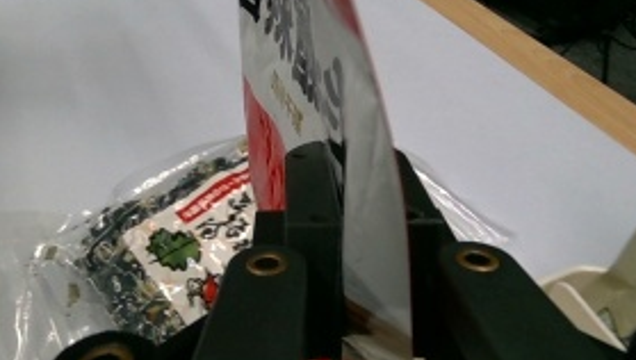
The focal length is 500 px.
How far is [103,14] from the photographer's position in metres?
0.50

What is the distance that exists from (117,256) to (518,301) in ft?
0.89

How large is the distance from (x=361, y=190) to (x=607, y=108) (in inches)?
17.13

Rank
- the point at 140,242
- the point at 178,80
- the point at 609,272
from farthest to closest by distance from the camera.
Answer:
the point at 178,80 → the point at 140,242 → the point at 609,272

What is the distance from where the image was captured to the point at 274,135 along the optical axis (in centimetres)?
12.9

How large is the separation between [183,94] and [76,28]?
0.17m

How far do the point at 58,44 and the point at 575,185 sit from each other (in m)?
0.47

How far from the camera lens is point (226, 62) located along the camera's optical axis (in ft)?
1.47

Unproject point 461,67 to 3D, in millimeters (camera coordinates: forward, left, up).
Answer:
(439, -127, 100)

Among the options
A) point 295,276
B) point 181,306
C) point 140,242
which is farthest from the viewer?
point 140,242

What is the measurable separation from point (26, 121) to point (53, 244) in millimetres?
149

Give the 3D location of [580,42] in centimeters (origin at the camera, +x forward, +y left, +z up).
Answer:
(162.5, -85.7, 45.4)

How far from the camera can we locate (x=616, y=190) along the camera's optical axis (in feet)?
1.14

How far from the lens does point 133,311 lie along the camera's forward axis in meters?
0.27

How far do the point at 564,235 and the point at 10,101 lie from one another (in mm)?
441

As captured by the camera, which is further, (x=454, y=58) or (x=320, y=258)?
(x=454, y=58)

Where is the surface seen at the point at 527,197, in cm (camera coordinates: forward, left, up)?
(34.2, -14.2, -1.1)

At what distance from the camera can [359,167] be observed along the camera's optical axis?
0.219ft

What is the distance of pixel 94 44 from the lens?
467mm

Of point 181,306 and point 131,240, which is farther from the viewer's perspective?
point 131,240

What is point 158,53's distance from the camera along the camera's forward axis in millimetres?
456

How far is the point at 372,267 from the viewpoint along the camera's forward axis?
0.228ft

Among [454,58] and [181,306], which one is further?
[454,58]
